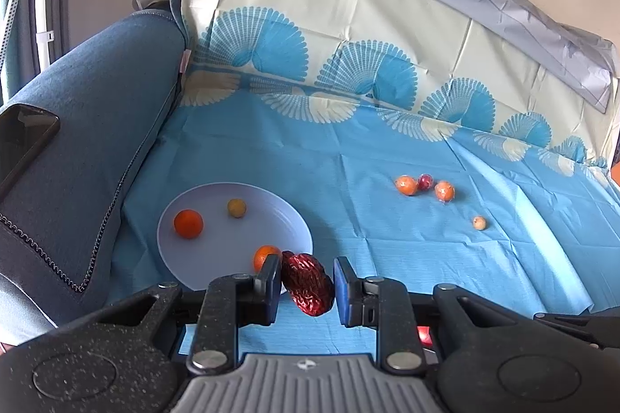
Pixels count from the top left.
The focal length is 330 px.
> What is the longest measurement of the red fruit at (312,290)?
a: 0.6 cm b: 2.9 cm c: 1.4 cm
b
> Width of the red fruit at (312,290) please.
1.7 cm
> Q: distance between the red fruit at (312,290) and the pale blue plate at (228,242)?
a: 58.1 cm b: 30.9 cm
b
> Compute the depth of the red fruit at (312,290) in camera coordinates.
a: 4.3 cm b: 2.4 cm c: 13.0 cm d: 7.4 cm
c
